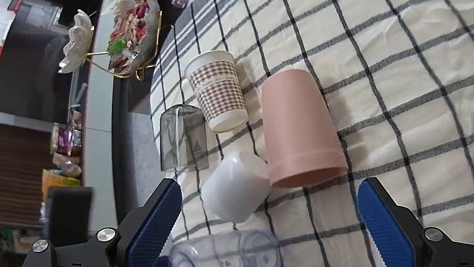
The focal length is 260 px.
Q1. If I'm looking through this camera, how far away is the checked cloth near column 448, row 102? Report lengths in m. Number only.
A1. 0.200

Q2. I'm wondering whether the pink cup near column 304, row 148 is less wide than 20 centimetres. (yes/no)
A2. Yes.

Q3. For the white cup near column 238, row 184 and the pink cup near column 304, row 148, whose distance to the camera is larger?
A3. white cup

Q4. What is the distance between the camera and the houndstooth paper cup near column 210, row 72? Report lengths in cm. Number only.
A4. 32.0

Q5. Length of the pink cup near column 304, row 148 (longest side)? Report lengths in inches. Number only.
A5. 4.7

